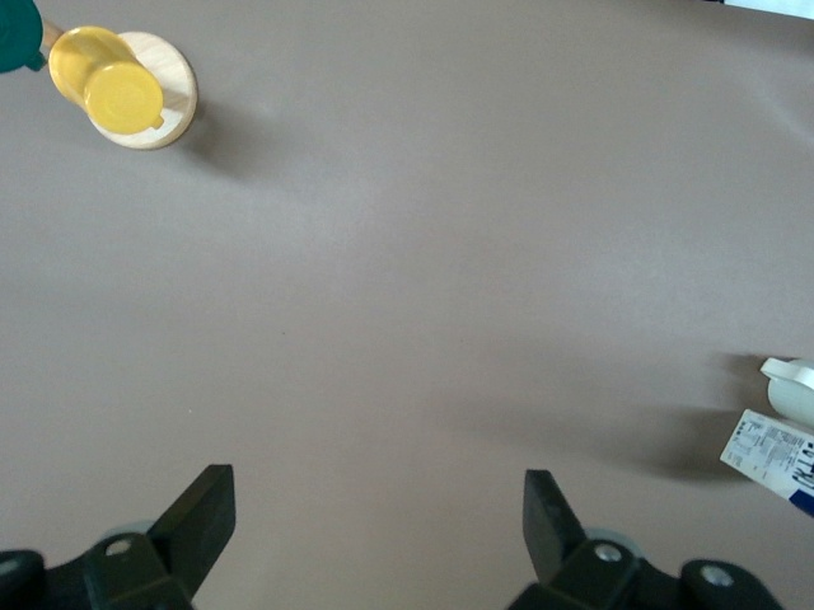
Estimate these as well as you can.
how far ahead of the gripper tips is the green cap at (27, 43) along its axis 193 millimetres
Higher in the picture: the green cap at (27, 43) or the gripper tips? the green cap at (27, 43)
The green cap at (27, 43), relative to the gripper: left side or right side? left
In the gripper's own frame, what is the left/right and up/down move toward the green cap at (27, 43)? 253 millimetres left, 229 millimetres up
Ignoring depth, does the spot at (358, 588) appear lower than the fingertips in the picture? yes
